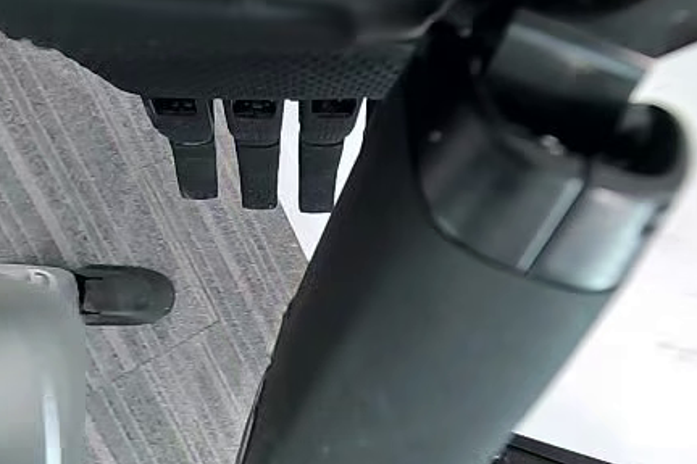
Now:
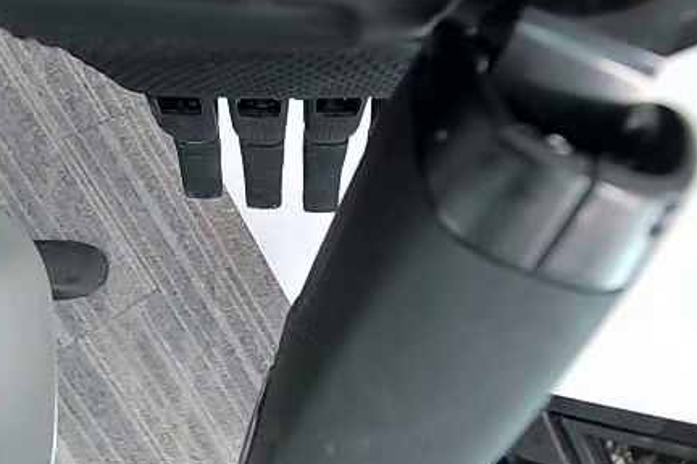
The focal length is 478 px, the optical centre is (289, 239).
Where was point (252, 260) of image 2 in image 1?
hidden
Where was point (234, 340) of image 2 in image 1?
hidden
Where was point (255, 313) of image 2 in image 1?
hidden
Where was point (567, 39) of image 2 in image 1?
moved
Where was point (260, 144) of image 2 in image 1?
on the gripper
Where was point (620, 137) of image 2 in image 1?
on the gripper
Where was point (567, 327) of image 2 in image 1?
on the gripper
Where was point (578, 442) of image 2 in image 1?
out of view
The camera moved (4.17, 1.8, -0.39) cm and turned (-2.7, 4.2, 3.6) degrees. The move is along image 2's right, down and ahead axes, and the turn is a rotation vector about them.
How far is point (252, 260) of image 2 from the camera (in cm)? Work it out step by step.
Same point in image 1: hidden, so can't triangulate
Estimated depth ≈ 70.5 cm
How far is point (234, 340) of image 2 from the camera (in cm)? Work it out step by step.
Same point in image 1: hidden, so can't triangulate
Estimated depth ≈ 68.2 cm
